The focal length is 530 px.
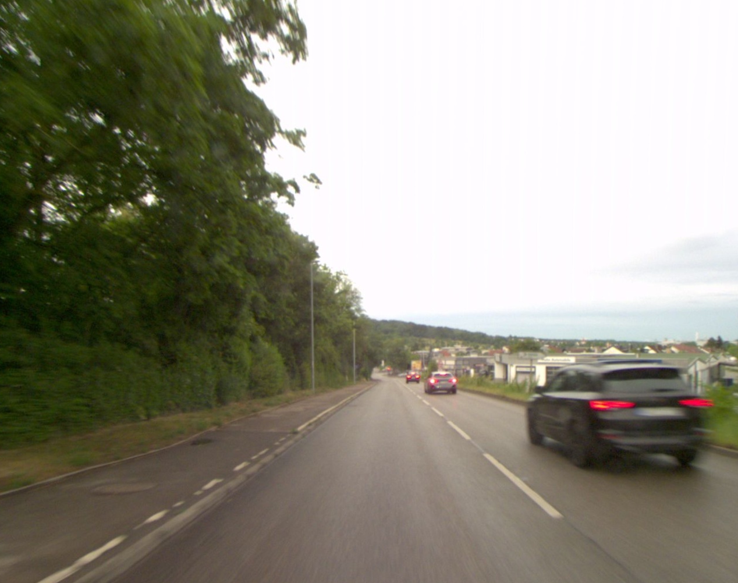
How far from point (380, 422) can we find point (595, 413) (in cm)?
1010

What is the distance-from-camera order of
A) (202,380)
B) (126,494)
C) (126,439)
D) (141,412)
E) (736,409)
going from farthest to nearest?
(202,380) > (141,412) > (126,439) > (126,494) > (736,409)

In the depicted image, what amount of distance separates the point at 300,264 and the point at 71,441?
2443 centimetres

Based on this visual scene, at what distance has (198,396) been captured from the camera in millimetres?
17666

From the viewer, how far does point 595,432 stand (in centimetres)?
682

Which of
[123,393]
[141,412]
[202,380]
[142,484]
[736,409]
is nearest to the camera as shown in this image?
[736,409]

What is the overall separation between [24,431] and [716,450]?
418 inches

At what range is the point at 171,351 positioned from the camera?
55.6 feet

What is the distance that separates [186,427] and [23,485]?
660 cm

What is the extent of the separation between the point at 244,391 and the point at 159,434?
1043 centimetres

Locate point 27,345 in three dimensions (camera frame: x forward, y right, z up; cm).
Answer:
(994, -628, -106)

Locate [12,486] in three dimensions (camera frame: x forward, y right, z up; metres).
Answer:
(6.78, -4.67, -2.58)

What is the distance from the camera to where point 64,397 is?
10437mm

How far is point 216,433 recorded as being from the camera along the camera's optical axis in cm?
1351

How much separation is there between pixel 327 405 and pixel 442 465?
53.1ft

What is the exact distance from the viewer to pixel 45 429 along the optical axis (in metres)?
9.71

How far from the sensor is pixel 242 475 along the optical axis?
8251mm

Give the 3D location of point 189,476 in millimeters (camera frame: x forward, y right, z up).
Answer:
(8192, -2864, -2967)

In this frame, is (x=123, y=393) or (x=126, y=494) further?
(x=123, y=393)

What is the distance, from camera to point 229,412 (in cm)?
1787

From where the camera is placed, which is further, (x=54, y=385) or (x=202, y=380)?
(x=202, y=380)

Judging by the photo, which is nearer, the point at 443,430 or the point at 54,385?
the point at 54,385

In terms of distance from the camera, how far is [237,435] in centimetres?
1315
